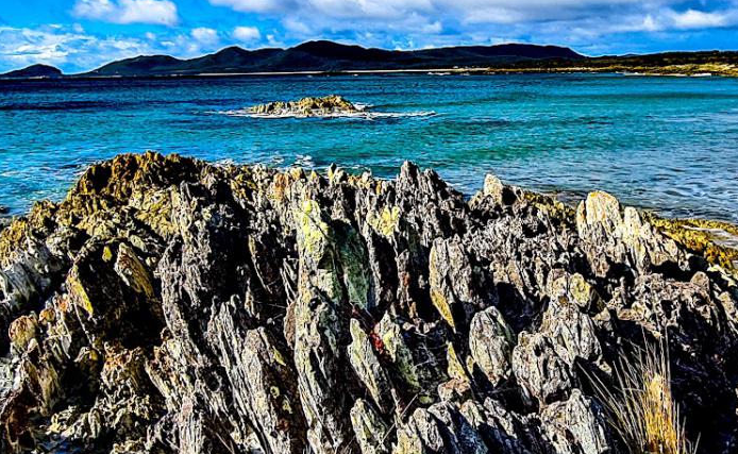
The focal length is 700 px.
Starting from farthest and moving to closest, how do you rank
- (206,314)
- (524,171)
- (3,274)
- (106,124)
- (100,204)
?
(106,124) → (524,171) → (100,204) → (3,274) → (206,314)

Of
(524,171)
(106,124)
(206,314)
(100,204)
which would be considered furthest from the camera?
(106,124)

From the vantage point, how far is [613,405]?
3.30 meters

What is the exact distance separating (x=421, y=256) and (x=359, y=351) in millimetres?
2194

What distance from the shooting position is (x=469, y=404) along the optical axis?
9.75 ft

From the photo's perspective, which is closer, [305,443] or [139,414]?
[305,443]

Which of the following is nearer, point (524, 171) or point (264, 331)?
point (264, 331)

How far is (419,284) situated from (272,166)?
1878 centimetres

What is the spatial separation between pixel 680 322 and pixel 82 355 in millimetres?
3961

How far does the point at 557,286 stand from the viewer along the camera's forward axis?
487cm

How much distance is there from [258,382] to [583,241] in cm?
357

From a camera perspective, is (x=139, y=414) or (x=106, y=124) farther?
(x=106, y=124)

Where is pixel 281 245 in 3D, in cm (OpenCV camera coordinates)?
(-71, 15, 616)

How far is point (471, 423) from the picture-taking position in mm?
2909

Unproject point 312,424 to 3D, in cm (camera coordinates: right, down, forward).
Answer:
(-27, 98, 359)

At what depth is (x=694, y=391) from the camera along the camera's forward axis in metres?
3.94

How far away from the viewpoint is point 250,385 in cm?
380

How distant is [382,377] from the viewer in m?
3.72

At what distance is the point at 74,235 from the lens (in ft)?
25.9

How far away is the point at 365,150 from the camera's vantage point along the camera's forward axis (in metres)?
28.6

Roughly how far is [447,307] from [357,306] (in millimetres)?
711

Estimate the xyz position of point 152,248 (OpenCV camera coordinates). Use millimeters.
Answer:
(-1876, 187, 6641)

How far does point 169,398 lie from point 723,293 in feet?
12.6
